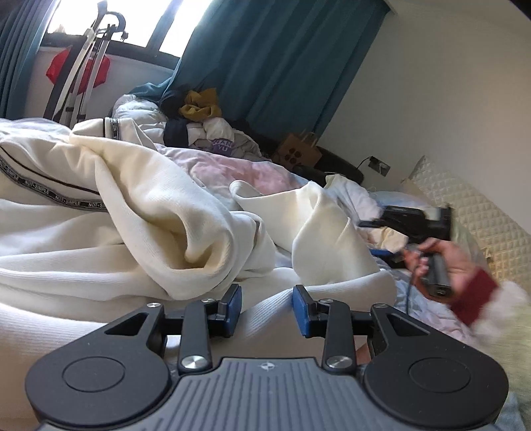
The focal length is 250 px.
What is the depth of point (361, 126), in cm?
181.1
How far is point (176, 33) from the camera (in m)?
1.19
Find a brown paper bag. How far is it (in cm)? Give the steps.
Pixel: (297, 150)
Opposite edges: (273, 155), (316, 147)
Size in the image = √((316 - 273)² + (155 - 147)²) = 44 px
Actual size ≈ 32.4 cm
Depth = focal length × actual size / size in the image = 250 × 32.4 / 44 = 184.1 cm
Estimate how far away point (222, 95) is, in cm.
145.8
